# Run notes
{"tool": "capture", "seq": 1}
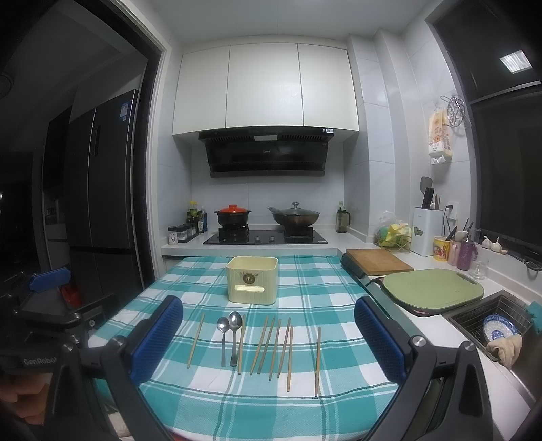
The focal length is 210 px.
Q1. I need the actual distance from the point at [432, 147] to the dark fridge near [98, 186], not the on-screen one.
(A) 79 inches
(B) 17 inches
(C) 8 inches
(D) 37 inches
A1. (A) 79 inches

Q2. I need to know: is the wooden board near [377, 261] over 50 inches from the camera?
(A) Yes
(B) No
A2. (B) No

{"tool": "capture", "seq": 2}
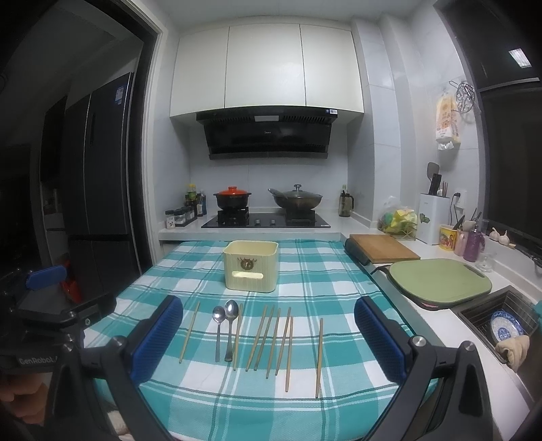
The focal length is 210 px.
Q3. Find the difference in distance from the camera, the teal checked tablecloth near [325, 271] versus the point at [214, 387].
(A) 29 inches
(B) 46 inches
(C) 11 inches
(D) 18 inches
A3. (D) 18 inches

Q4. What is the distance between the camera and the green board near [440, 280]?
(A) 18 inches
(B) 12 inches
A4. (A) 18 inches

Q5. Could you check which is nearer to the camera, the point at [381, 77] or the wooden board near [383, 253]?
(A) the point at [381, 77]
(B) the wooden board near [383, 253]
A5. (B) the wooden board near [383, 253]

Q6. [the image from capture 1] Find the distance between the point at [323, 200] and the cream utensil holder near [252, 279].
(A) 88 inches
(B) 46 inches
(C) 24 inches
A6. (B) 46 inches

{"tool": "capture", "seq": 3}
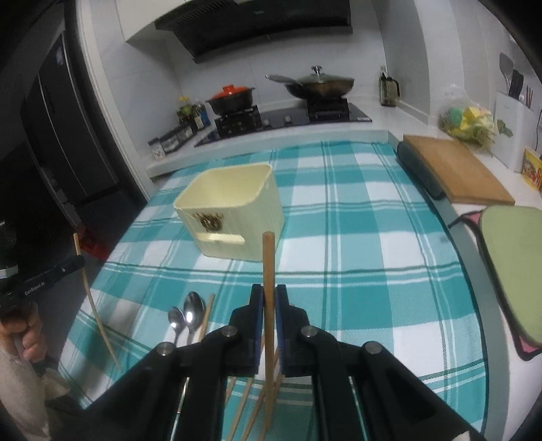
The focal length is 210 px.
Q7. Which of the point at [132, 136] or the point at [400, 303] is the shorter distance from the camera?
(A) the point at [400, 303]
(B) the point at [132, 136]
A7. (A) the point at [400, 303]

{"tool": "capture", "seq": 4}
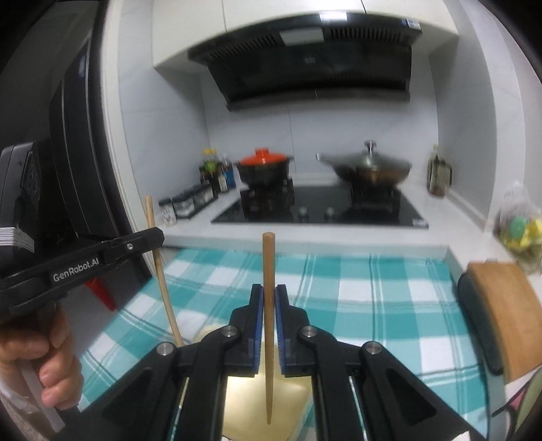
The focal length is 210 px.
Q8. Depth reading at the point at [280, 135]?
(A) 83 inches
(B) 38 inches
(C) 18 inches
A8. (B) 38 inches

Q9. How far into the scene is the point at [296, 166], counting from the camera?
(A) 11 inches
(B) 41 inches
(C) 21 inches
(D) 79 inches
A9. (B) 41 inches

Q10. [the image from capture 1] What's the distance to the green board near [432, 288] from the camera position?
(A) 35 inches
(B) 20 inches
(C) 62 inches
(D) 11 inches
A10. (B) 20 inches

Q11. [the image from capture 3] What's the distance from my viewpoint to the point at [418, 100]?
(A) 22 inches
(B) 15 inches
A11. (A) 22 inches

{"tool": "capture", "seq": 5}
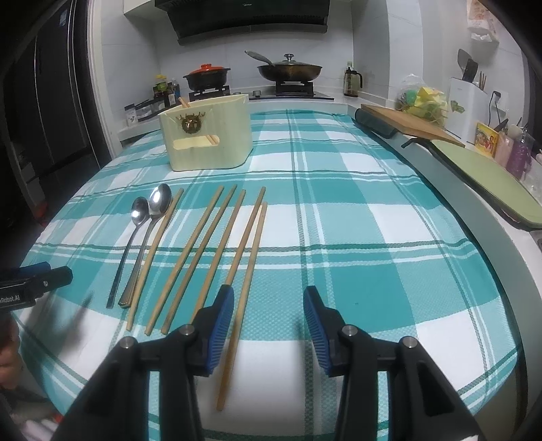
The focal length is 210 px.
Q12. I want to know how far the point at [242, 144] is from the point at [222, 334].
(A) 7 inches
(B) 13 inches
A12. (B) 13 inches

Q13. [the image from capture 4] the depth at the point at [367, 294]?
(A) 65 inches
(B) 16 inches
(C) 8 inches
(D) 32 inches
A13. (B) 16 inches

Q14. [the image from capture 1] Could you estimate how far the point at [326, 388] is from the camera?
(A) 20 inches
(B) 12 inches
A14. (B) 12 inches

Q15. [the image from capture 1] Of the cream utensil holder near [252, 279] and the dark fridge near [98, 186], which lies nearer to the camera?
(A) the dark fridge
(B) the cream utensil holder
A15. (B) the cream utensil holder

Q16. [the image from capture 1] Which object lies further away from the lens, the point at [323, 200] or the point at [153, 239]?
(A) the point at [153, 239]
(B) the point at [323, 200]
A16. (B) the point at [323, 200]

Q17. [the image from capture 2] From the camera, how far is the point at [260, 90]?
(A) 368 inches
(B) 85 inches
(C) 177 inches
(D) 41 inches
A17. (D) 41 inches

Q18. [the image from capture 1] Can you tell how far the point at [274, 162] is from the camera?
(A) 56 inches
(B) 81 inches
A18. (A) 56 inches

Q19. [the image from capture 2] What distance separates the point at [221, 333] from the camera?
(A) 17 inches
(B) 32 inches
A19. (A) 17 inches

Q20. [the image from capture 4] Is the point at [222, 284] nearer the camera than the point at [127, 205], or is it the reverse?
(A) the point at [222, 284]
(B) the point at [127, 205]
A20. (A) the point at [222, 284]

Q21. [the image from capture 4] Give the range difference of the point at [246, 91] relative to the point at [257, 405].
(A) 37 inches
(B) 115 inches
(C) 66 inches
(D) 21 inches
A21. (D) 21 inches

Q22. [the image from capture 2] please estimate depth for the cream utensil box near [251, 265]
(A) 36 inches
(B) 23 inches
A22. (B) 23 inches

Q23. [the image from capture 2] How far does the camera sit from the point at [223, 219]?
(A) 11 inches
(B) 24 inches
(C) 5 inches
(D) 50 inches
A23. (D) 50 inches

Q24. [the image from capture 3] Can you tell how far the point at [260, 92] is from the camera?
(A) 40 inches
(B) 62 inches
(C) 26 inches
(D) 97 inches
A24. (A) 40 inches

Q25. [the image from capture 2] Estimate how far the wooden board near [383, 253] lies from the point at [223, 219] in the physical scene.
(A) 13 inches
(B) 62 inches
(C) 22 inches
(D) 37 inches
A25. (D) 37 inches

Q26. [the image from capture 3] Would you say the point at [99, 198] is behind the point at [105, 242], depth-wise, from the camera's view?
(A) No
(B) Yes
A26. (A) No

